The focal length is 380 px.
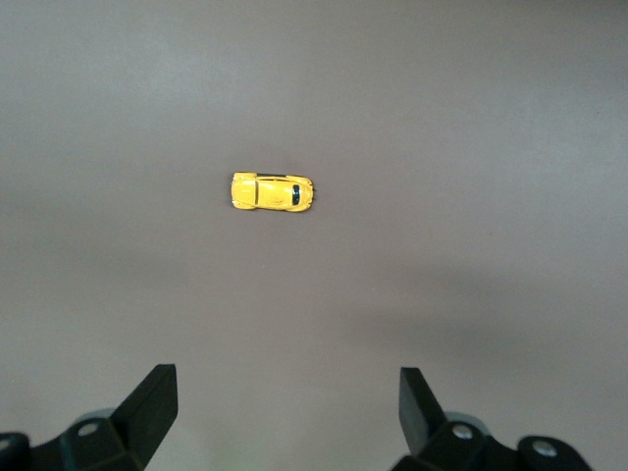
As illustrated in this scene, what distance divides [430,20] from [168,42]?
0.327 m

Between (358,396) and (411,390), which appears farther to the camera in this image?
(358,396)

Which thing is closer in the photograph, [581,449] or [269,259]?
[269,259]

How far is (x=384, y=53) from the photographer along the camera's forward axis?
18.50 inches

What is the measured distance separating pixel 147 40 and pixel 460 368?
61.5cm

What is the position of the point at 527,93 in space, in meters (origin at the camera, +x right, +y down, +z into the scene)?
(0.266, -0.181, 0.474)

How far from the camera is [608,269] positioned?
515 millimetres

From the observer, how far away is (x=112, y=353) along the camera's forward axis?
564 millimetres

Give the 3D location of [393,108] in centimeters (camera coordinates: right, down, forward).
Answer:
(9.9, -16.4, 48.3)

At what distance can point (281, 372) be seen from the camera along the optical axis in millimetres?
562

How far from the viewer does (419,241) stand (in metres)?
0.516

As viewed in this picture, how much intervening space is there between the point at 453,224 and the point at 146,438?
1.518 feet

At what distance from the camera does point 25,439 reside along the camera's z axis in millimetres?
157

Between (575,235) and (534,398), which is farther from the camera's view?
(534,398)

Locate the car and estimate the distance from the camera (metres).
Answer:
(273, 191), 0.476 metres

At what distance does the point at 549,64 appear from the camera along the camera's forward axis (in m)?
0.466

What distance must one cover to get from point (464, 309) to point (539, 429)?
0.228m

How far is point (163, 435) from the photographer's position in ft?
0.449
